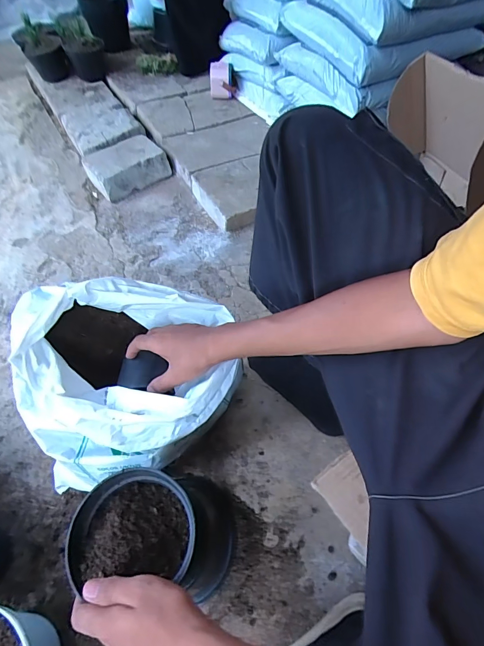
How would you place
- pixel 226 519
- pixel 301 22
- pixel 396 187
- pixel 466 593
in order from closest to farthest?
pixel 466 593
pixel 396 187
pixel 226 519
pixel 301 22

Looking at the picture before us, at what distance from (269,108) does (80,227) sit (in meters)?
0.668

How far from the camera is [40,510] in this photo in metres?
0.596

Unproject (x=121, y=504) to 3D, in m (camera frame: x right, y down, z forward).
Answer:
(-0.135, 0.204, 0.408)

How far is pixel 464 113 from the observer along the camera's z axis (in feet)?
2.517

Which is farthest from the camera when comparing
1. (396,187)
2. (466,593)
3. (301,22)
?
(301,22)

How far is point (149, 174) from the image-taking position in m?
0.993

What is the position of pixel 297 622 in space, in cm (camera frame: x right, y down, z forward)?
(7.8, 41.7, 50.5)

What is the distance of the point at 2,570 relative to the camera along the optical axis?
55.2cm

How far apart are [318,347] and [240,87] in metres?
1.095

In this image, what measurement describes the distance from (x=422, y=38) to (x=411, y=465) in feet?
3.121

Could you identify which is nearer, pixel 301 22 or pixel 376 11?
pixel 376 11

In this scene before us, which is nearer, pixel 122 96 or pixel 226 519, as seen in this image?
pixel 226 519

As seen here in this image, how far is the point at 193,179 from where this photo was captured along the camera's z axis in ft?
3.120

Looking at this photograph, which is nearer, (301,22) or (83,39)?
(301,22)

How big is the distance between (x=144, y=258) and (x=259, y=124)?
1.965ft

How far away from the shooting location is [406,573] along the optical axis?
0.900 ft

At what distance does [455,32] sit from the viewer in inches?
33.75

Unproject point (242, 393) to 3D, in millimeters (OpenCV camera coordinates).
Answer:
(1, 133, 686)

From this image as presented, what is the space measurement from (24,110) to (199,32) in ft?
2.085

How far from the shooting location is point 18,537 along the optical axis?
0.579m

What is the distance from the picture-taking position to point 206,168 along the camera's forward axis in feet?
3.159

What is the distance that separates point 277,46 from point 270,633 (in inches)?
49.16
